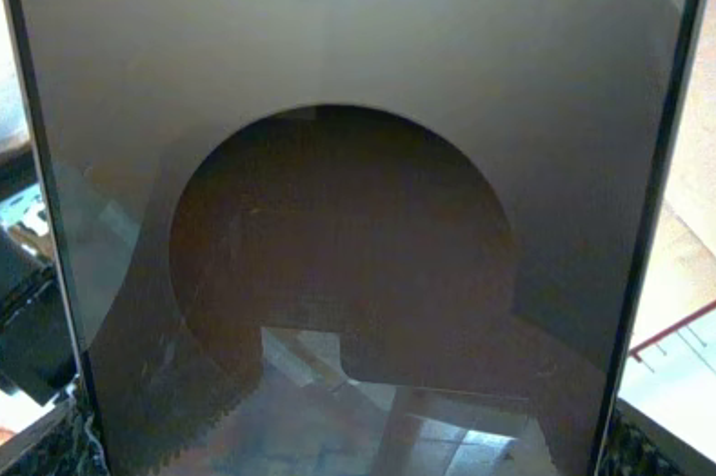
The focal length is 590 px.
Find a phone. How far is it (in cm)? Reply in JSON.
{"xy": [355, 164], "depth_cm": 7.7}
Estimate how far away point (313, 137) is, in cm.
7.6
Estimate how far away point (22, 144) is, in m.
0.483
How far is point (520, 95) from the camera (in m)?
0.072
